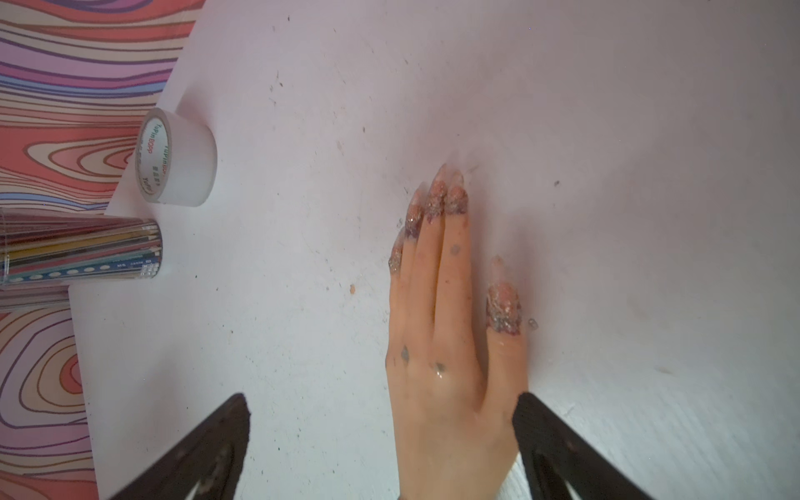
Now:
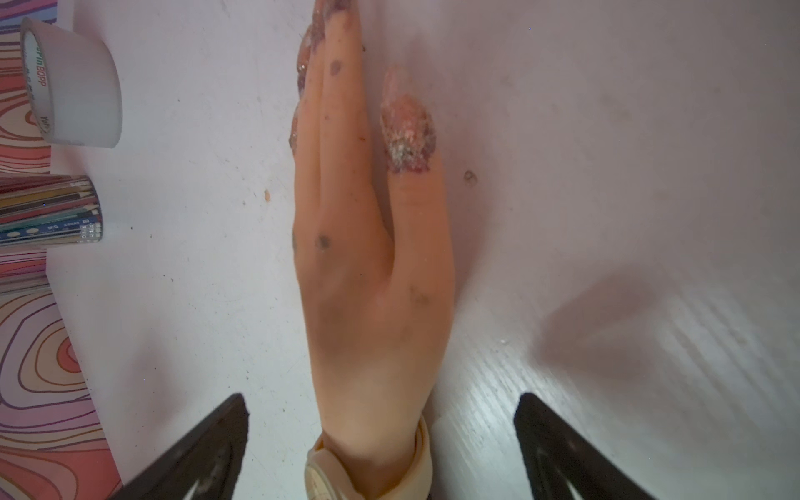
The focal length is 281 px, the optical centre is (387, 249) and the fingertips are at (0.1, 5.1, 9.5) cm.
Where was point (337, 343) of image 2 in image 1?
[439, 439]
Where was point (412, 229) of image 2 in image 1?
[502, 370]
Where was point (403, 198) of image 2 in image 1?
[500, 349]
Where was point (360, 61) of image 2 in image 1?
[470, 245]
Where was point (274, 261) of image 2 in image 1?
[349, 341]
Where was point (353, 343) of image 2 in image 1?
[452, 442]
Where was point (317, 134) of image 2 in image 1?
[434, 287]
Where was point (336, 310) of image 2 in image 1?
[441, 415]
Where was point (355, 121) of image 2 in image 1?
[466, 287]
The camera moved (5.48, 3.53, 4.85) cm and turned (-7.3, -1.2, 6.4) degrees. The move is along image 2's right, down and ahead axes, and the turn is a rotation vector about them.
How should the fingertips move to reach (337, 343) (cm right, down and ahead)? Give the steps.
Same point in image 1: (439, 439)
Lens distortion: small
Corrected for the turn = (439, 439) rotated by (7.3, 1.2, -6.4) degrees = (459, 385)
Shift in x = 459 - 337 = 122 px
Pixels from centre = 459 - 387 = 72 px
Depth = (focal length * move right - pixels from centre * move ahead) / shift = (281 * 5.48 - 72 * 4.85) / 122 = (1539.88 - 349.2) / 122 = 1190.68 / 122 = 9.8 cm
Right of the camera ~ -1.7 cm
Down from the camera ~ 3.1 cm
Offset = (right, down, depth) - fingertips = (-1.7, 3.1, 9.8) - (0.1, 5.1, 9.5) = (-1.8, -2.0, 0.3) cm
Between the fingers? maybe
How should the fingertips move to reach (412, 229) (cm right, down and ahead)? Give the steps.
Same point in image 1: (502, 370)
Lens distortion: small
Corrected for the turn = (502, 370) rotated by (7.3, 1.2, -6.4) degrees = (514, 317)
Shift in x = 514 - 412 = 102 px
Pixels from centre = 514 - 387 = 127 px
Depth = (focal length * move right - pixels from centre * move ahead) / shift = (281 * 5.48 - 127 * 4.85) / 102 = (1539.88 - 615.95) / 102 = 923.93 / 102 = 9.1 cm
Right of the camera = (x - centre x) * depth / focal length = (412 - 387) * 9.1 / 281 = 0.8 cm
Down from the camera = (y - centre y) * depth / focal length = (229 - 249) * 9.1 / 281 = -0.6 cm
Offset = (right, down, depth) - fingertips = (0.8, -0.6, 9.1) - (0.1, 5.1, 9.5) = (0.7, -5.7, -0.4) cm
Between the fingers? no
